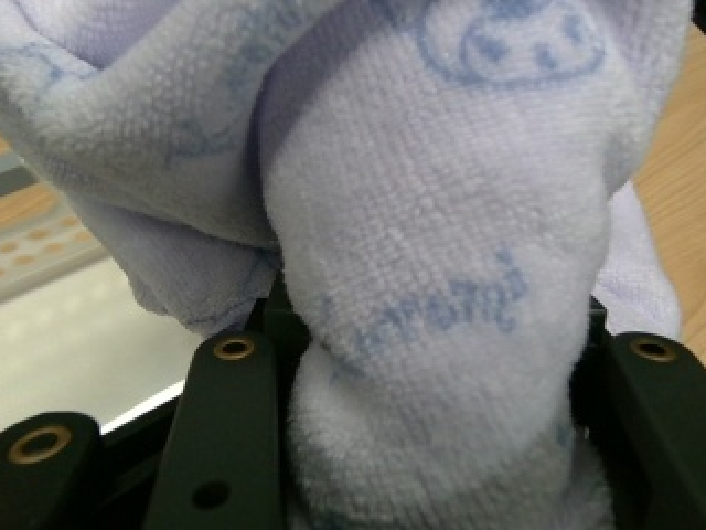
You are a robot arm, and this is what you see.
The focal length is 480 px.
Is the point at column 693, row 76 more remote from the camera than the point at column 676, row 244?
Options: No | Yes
Yes

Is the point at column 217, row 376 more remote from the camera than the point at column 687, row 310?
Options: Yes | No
No

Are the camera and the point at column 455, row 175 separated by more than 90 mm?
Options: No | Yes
No

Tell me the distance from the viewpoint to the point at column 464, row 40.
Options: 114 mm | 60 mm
60 mm

